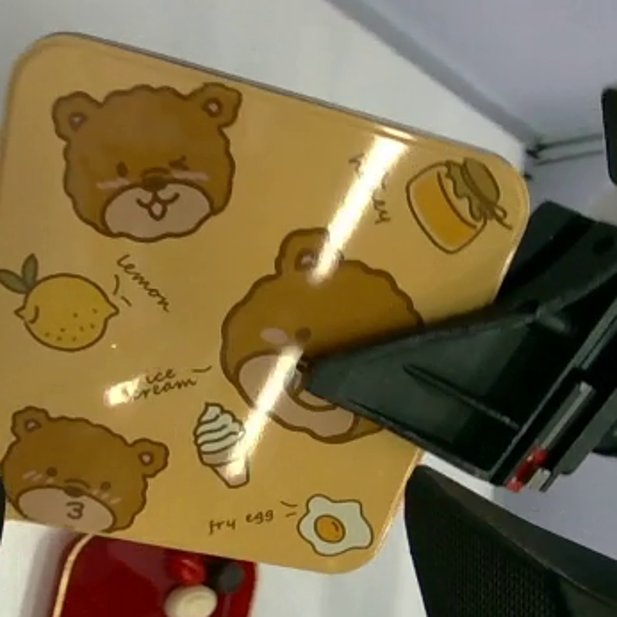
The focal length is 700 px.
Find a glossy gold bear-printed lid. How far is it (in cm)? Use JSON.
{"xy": [200, 227], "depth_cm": 23.7}
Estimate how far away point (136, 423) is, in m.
0.267
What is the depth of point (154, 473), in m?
0.276
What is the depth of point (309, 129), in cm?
22.6
